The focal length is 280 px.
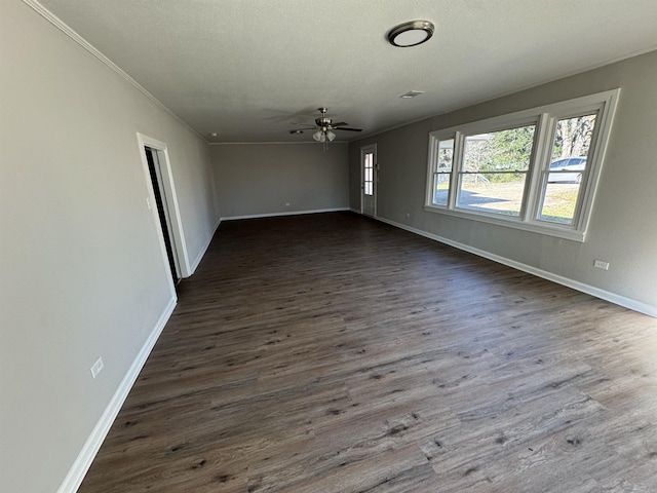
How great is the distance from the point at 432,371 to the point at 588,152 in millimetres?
3009

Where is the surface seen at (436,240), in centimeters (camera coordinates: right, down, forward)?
(216, -11, 554)

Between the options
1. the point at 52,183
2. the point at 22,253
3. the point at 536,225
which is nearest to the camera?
the point at 22,253

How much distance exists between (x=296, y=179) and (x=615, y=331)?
25.9ft

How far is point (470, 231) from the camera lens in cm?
476

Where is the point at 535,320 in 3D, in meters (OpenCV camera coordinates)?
(2.01, 0.72, 2.70)

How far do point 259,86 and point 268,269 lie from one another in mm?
2489

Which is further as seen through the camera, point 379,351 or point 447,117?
point 447,117

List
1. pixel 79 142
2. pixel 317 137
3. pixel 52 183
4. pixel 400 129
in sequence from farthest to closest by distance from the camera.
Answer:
pixel 400 129
pixel 317 137
pixel 79 142
pixel 52 183

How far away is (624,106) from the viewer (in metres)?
2.71

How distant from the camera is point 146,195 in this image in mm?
2734

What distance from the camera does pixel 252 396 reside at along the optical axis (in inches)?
76.2

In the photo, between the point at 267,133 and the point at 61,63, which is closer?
the point at 61,63

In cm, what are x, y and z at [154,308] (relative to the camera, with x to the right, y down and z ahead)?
(-169, 60, 270)

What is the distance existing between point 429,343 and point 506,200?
116 inches

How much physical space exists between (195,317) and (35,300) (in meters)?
1.80

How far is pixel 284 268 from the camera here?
14.3 ft

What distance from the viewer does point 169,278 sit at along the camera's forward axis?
320 centimetres

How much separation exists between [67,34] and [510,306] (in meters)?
4.29

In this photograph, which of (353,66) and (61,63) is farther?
(353,66)

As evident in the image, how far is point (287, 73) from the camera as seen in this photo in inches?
107

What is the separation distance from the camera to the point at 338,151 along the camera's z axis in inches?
356

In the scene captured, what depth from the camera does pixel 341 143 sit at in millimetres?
9008
